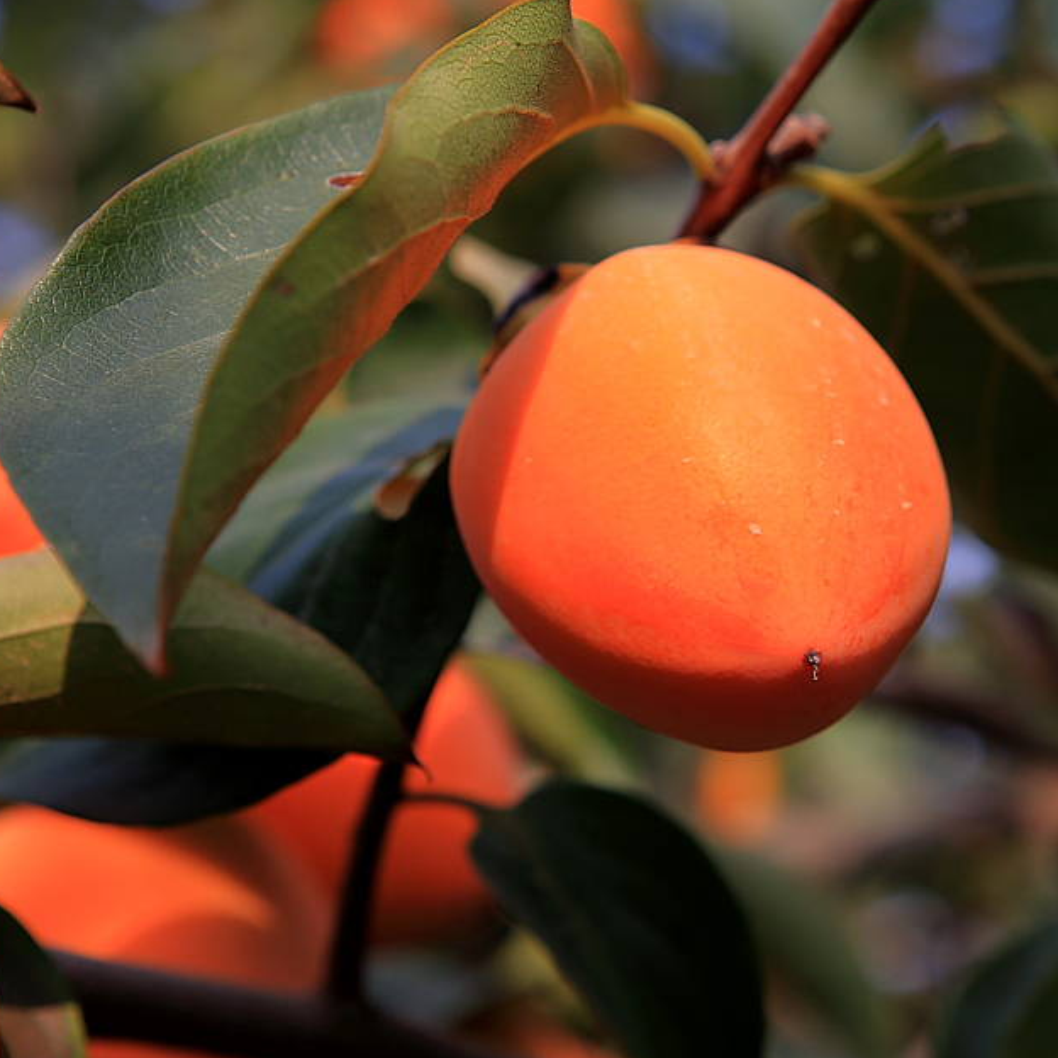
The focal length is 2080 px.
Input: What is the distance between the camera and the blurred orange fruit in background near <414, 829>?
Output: 14.9 in
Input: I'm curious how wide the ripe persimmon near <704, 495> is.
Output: 2.3 in
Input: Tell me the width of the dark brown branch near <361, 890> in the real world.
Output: 0.2 in
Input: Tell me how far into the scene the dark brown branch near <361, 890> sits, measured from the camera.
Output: 12.4 in
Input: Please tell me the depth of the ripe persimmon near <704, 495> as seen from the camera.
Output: 9.4 in
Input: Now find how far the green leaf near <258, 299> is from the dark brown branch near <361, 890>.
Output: 4.9 in
